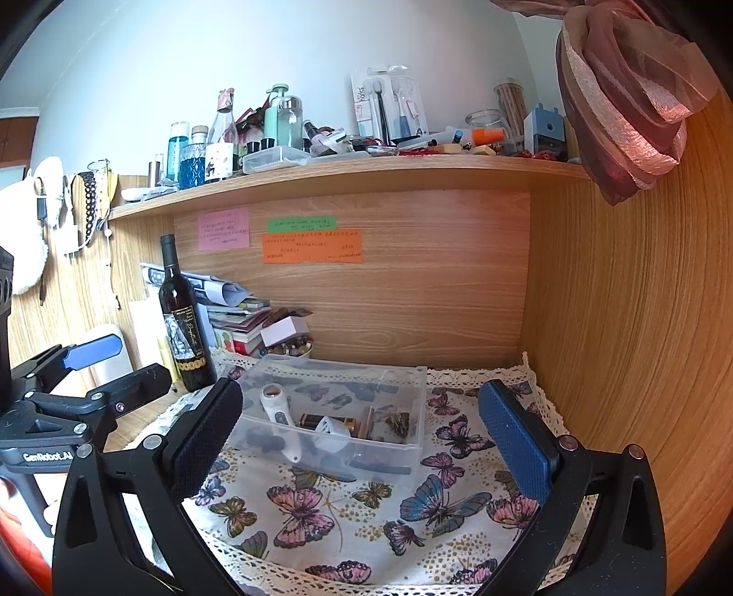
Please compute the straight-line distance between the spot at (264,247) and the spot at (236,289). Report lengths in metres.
0.103 metres

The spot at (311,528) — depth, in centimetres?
21.2 centimetres

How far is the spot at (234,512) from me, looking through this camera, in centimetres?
21.8 centimetres

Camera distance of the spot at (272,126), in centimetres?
39.8 centimetres

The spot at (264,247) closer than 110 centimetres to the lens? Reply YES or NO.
YES

